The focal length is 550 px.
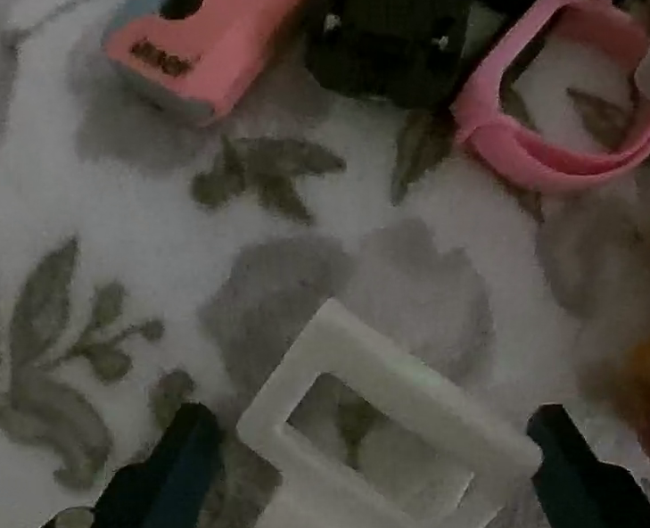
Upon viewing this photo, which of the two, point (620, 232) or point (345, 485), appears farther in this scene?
point (620, 232)

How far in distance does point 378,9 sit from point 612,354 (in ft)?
0.329

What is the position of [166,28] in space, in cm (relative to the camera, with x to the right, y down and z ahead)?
(-3.8, -5.5, 11.6)

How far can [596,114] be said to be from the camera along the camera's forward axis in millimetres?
133

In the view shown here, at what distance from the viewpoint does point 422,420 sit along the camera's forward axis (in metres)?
0.095

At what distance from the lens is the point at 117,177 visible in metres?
0.133

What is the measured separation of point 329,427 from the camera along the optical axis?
123 mm

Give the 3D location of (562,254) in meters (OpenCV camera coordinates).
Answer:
(0.059, -0.002, 0.128)

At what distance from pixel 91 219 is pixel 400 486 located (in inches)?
3.96

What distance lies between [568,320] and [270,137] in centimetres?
8.6

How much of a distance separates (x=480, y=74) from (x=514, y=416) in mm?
81

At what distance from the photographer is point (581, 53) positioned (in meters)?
0.135

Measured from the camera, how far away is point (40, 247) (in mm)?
131

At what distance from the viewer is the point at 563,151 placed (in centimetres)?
11.6

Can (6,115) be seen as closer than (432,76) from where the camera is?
No

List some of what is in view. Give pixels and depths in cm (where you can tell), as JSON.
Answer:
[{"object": "flowered cloth", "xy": [14, 212], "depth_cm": 13.3}, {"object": "pink band", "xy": [549, 105]}, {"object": "pink case", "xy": [228, 16], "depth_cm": 11.7}]

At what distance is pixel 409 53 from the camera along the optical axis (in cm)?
11.0

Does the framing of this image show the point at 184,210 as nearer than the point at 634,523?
No
